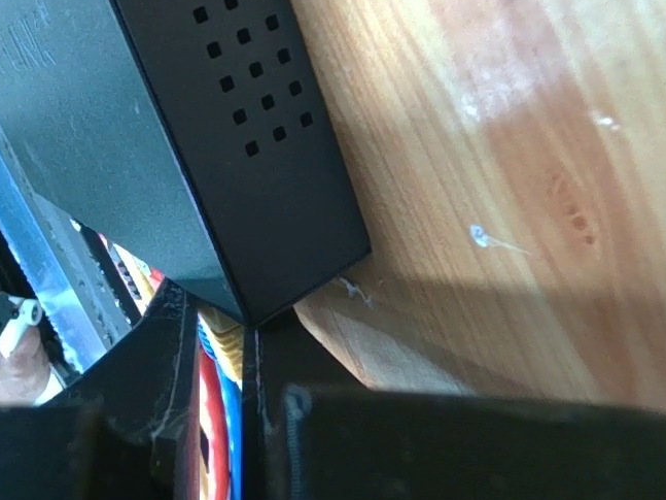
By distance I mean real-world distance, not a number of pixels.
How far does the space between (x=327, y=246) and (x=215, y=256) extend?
0.02 meters

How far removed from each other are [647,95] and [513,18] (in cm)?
1.4

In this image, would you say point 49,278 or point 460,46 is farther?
point 49,278

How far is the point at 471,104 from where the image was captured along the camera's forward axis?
7.8 cm

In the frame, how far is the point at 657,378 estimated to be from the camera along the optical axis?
3.12 inches

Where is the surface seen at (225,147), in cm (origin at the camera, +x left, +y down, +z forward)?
(1.5, -1.5, 9.3)

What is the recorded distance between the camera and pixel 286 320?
109mm

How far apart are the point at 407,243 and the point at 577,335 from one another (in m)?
0.03

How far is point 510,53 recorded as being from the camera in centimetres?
7.0

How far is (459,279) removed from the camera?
3.85 inches

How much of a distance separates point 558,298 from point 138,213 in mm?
72

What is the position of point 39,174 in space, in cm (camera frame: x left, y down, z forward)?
(8.6, -2.2, 18.3)

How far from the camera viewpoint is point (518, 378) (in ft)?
0.33

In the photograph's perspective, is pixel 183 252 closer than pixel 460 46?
No

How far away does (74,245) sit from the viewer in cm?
36.1

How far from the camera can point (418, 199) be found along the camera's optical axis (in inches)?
3.75
